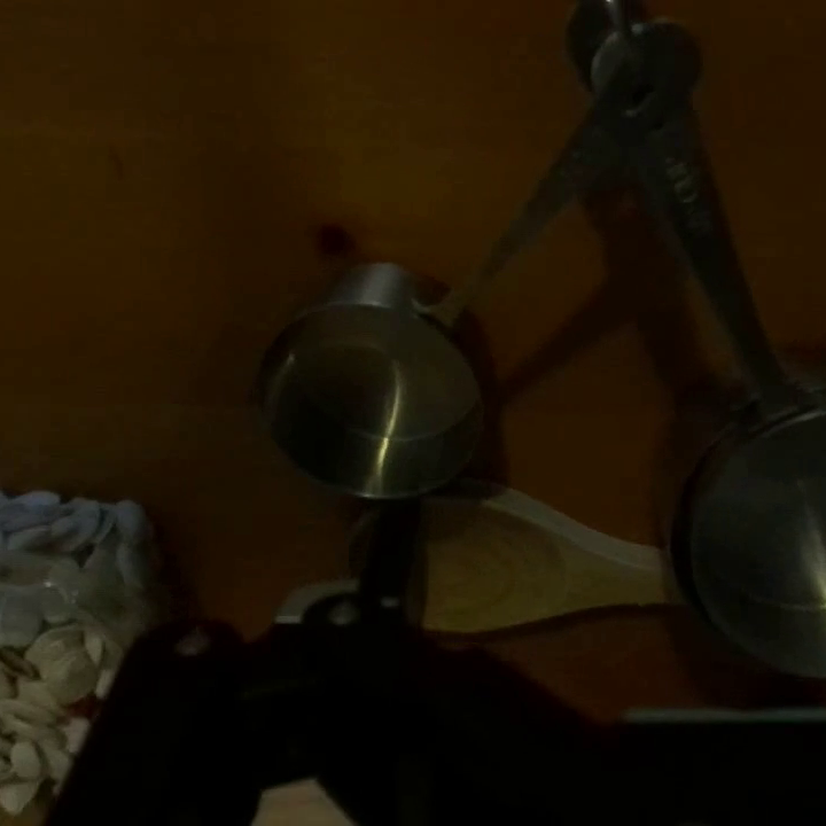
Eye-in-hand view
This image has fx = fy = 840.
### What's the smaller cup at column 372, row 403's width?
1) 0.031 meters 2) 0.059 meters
2

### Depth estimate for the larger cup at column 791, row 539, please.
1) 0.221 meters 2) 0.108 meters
1

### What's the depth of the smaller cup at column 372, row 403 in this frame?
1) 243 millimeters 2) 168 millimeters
1

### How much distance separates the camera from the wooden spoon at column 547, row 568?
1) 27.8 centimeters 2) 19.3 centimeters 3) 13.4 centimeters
1

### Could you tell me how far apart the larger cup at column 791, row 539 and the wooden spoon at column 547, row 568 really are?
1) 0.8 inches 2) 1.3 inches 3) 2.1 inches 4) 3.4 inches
4

